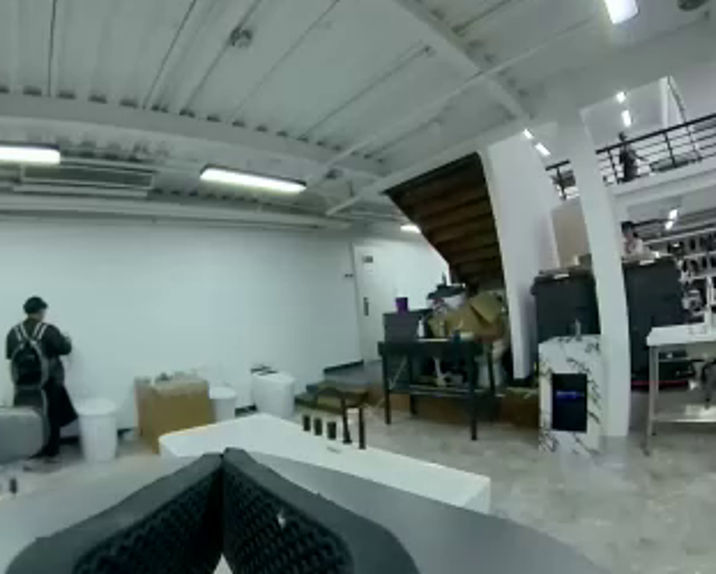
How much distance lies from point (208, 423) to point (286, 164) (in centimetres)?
292.1

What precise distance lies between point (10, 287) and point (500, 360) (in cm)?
517.5

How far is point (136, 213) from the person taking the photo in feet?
10.252

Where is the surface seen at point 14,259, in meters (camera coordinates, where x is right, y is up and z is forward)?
(-3.391, 0.291, 2.366)

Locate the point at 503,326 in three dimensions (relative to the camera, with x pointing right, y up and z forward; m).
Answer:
(1.541, -0.403, 3.845)

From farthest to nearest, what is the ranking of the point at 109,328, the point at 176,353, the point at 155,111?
1. the point at 176,353
2. the point at 109,328
3. the point at 155,111

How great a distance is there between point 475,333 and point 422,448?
3.948ft

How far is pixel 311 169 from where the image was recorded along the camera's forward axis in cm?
401.8

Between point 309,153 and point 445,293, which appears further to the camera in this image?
point 445,293

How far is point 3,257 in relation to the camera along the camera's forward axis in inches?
89.59

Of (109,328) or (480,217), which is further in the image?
(480,217)

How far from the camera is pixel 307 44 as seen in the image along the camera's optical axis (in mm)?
2065

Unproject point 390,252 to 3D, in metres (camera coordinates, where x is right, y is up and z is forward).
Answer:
(0.627, 0.658, 6.990)

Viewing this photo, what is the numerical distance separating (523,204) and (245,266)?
3.553 m

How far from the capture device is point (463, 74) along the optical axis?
2.742 m

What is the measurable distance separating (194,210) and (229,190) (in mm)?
736

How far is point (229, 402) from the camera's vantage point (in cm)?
346.3

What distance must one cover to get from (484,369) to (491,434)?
2.108 ft

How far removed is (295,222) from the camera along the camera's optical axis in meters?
4.776

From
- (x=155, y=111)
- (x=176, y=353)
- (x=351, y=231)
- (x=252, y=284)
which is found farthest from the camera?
(x=351, y=231)

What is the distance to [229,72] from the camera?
2.108m

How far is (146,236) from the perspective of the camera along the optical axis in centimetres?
351.5

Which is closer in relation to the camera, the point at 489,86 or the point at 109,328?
the point at 489,86
